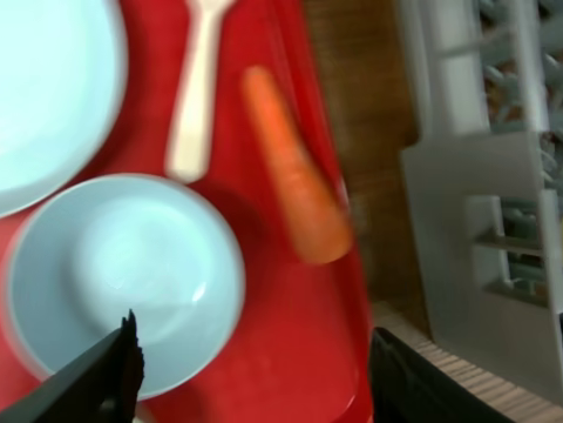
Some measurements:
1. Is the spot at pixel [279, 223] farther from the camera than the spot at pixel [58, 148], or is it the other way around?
The spot at pixel [279, 223] is the more distant one.
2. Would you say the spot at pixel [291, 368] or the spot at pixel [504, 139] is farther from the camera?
The spot at pixel [291, 368] lies farther out.
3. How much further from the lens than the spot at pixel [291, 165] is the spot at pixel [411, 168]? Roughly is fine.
Something like 43mm.
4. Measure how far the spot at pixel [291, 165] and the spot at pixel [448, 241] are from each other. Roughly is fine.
roughly 120mm
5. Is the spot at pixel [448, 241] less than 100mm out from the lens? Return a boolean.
False
